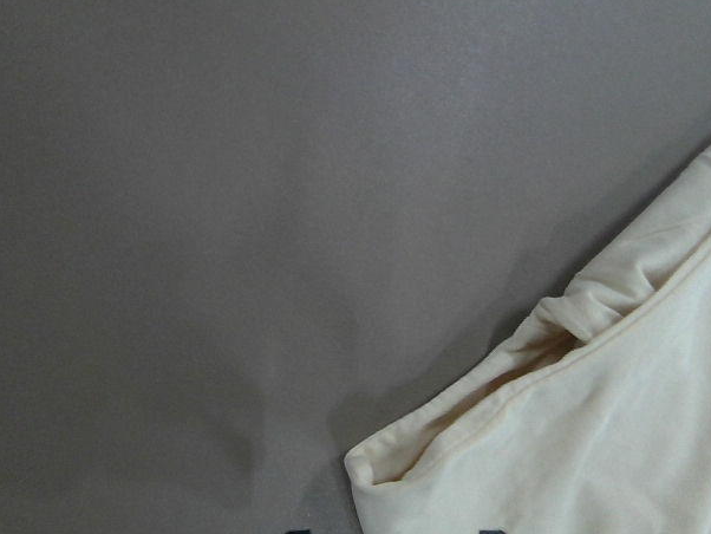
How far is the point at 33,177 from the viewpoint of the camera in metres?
0.153

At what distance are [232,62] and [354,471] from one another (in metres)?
0.138

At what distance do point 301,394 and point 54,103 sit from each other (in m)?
0.113

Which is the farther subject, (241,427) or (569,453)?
(569,453)

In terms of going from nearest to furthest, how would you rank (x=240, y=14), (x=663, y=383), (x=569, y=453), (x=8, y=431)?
(x=8, y=431), (x=240, y=14), (x=569, y=453), (x=663, y=383)

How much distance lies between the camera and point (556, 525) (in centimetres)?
20.0

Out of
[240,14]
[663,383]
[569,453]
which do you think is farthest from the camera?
[663,383]

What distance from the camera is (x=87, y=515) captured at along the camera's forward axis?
0.518ft

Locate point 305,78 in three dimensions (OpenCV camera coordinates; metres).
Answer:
(-0.016, -0.062, 0.179)

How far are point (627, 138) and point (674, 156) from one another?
27 millimetres

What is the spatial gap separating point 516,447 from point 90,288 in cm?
15.2

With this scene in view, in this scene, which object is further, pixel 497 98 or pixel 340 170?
pixel 497 98

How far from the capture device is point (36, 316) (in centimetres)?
15.3

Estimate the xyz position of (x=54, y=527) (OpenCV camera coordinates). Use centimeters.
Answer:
(-8.5, 7.4, 15.5)

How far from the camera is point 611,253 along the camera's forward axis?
208 millimetres

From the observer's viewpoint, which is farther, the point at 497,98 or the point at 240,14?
the point at 497,98

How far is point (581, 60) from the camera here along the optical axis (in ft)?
0.714

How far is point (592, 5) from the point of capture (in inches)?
8.64

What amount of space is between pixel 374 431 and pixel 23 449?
10.5 cm

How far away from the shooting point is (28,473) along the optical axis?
0.153 metres

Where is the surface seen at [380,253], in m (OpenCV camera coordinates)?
(0.009, -0.005, 0.189)

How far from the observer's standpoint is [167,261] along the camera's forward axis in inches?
6.50

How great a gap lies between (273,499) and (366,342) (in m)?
0.058
